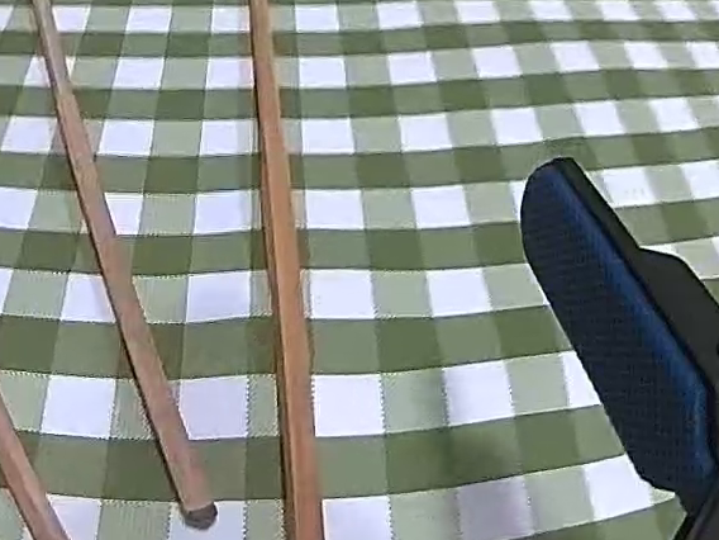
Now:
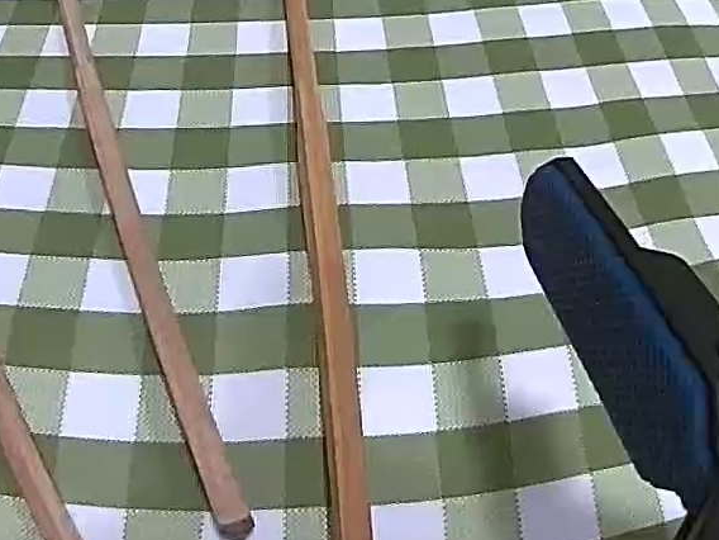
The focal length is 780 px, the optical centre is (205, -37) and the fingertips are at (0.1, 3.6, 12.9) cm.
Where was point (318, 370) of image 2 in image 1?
[277, 376]
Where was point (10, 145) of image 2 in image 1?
out of view
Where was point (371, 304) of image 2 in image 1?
[326, 319]
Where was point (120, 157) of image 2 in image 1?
[98, 181]
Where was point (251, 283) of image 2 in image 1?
[216, 297]
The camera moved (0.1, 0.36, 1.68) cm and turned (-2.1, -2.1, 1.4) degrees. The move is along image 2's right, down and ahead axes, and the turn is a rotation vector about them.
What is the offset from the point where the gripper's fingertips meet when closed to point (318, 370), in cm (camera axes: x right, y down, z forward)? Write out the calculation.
Same point in image 1: (277, 376)
Lens distortion: too large to triangulate
Depth: about 13.6 cm
Right of the camera: about 2.2 cm
Down from the camera: about 7.9 cm
From the fingertips = (right, down, depth) - fingertips = (2.2, 7.9, 13.6) - (0.1, 3.6, 12.9) = (2.1, 4.3, 0.7) cm
Would the fingertips close on that exact spot? no
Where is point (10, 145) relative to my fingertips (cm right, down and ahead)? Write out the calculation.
Same point in image 1: out of view, so can't triangulate
Depth: about 19.4 cm
Right of the camera: about -5.0 cm
Down from the camera: about 4.7 cm
From the fingertips = (right, down, depth) - fingertips = (-5.0, 4.7, 19.4) - (0.1, 3.6, 12.9) = (-5.1, 1.1, 6.5) cm
Would the fingertips close on that exact spot? no
